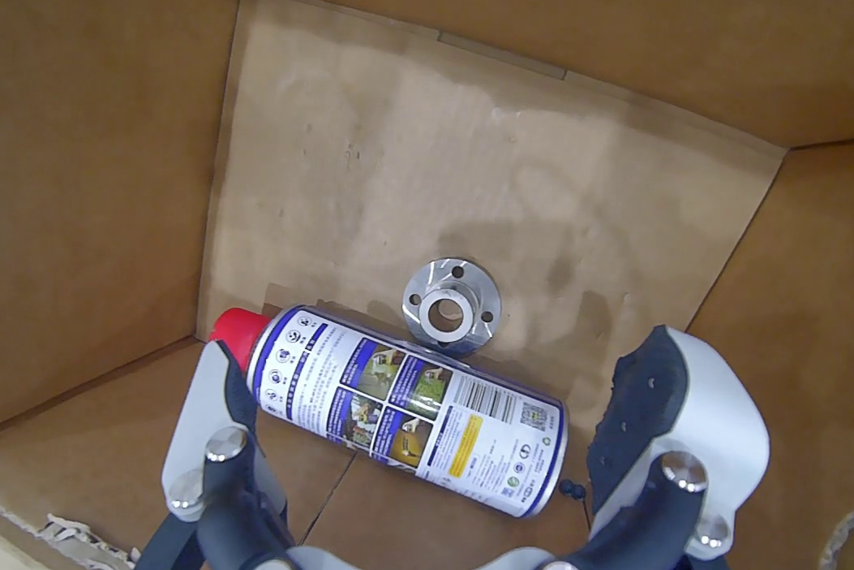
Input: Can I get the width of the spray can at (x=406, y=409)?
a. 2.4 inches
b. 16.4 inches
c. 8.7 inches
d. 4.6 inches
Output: a. 2.4 inches
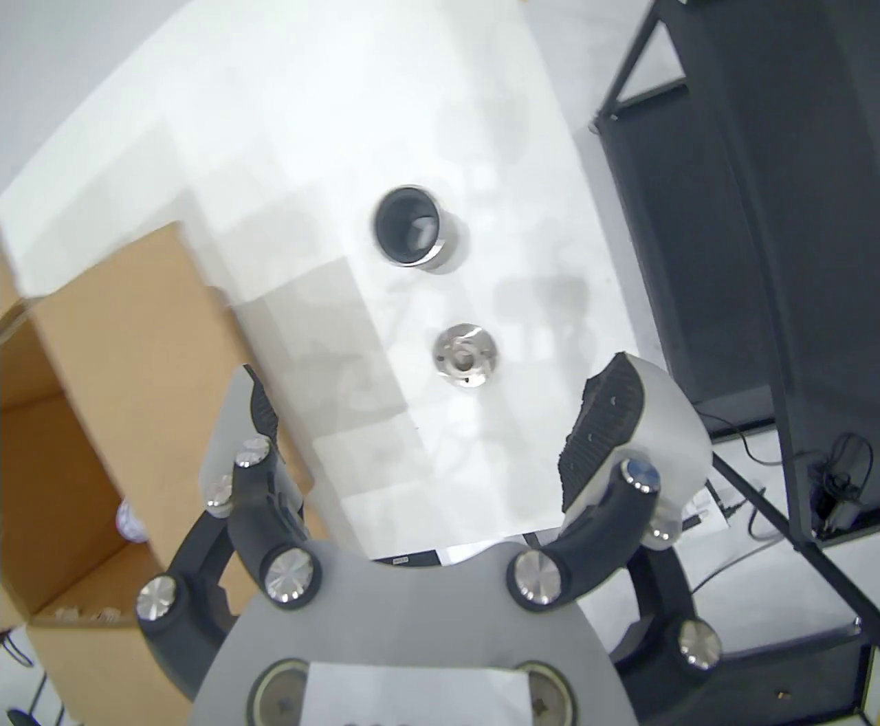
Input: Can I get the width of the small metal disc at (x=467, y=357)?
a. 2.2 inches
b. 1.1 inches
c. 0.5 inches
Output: a. 2.2 inches
